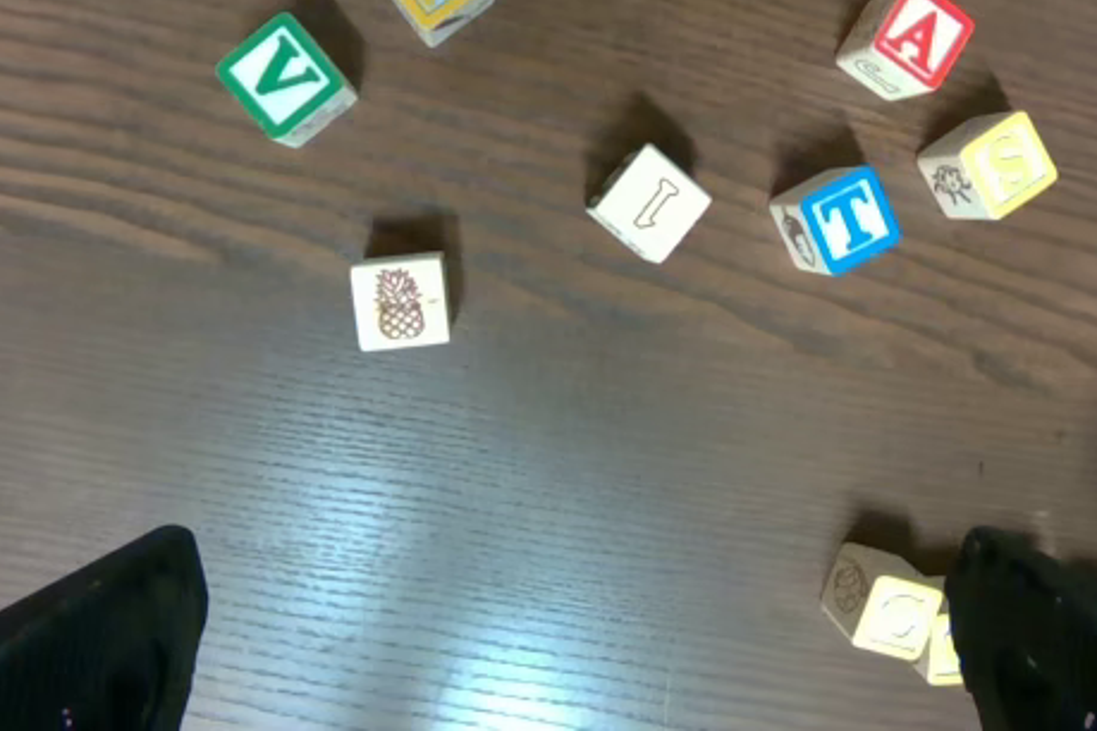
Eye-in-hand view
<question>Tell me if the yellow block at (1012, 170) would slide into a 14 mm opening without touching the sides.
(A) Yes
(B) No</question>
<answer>B</answer>
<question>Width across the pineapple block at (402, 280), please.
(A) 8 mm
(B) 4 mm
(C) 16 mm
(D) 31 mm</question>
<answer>D</answer>
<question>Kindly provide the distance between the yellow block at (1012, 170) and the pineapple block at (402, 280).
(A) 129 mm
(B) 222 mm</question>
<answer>B</answer>
